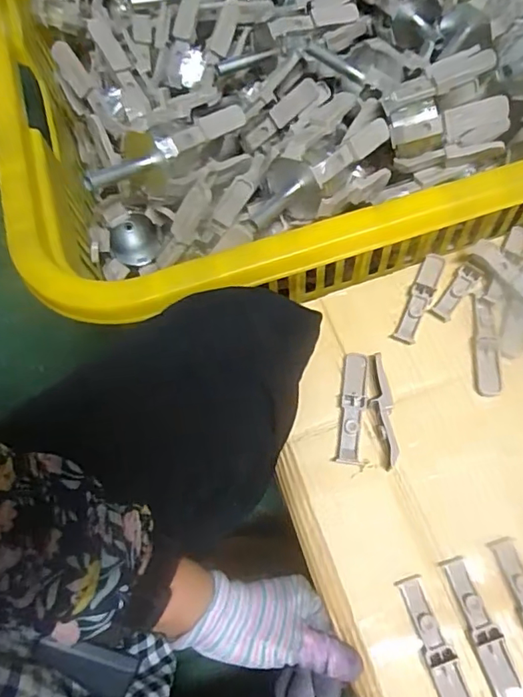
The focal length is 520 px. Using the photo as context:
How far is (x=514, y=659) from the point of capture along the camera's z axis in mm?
361

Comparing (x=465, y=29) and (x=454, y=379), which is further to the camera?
(x=465, y=29)

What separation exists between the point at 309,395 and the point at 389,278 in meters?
0.140

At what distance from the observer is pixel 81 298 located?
0.384 m

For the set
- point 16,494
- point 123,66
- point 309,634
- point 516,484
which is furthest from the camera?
point 123,66

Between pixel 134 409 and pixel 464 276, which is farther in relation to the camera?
pixel 134 409

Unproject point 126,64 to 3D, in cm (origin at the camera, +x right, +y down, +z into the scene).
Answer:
(-13.2, -28.1, 53.1)

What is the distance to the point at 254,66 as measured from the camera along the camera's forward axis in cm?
59.2

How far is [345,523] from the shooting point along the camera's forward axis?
41.0cm

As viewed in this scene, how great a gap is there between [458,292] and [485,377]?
84 millimetres

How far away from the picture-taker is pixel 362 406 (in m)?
0.440

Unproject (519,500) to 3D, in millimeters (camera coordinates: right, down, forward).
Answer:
(207, 122, 406)

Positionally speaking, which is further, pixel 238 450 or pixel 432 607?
pixel 238 450

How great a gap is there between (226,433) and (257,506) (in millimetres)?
101

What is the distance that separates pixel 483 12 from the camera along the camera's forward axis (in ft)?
1.814

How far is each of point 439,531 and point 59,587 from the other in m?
0.273

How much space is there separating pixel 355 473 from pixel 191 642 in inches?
6.76

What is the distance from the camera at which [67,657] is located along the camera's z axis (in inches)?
13.47

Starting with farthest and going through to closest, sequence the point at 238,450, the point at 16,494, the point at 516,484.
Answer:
the point at 238,450 → the point at 516,484 → the point at 16,494

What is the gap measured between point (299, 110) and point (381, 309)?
0.696ft

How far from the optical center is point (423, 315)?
1.546 feet

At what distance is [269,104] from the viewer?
0.539 m

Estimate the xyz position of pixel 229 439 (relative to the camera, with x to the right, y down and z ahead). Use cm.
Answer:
(-4.0, 12.0, 68.7)
